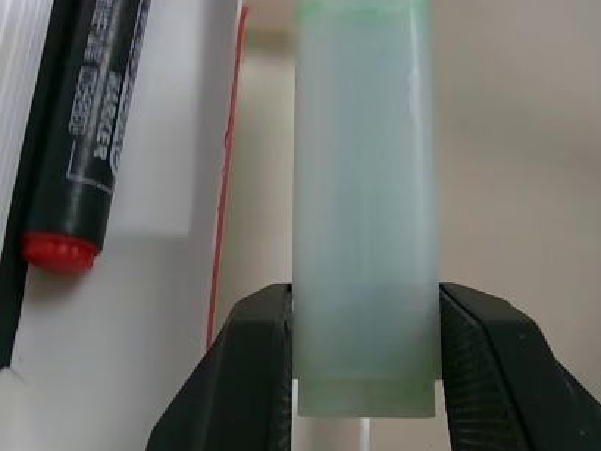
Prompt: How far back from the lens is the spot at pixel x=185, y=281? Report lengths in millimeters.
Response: Around 134 millimeters.

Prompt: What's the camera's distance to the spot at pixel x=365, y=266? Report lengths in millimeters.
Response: Around 95 millimeters.

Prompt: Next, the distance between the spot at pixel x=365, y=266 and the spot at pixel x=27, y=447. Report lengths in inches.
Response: Around 3 inches.

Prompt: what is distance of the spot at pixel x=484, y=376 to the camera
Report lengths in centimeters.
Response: Around 7 centimeters.

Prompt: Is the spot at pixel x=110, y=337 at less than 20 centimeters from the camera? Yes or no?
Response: Yes.

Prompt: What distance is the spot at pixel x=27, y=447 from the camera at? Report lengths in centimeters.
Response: Around 12 centimeters.

